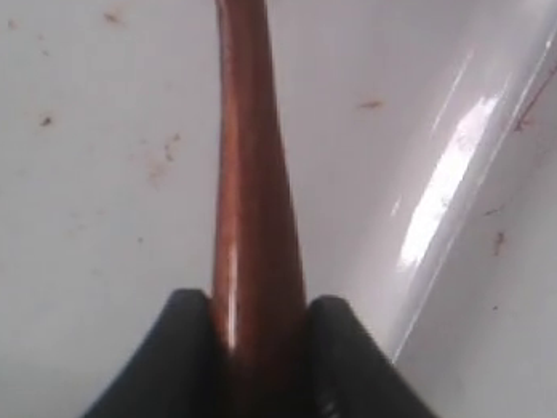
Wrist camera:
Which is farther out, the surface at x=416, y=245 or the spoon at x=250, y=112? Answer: The surface at x=416, y=245 is more distant.
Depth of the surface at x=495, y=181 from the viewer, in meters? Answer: Looks like 0.207 meters.
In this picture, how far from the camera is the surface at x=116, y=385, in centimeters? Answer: Its depth is about 9.1 centimeters.
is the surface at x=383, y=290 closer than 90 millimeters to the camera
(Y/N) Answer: N
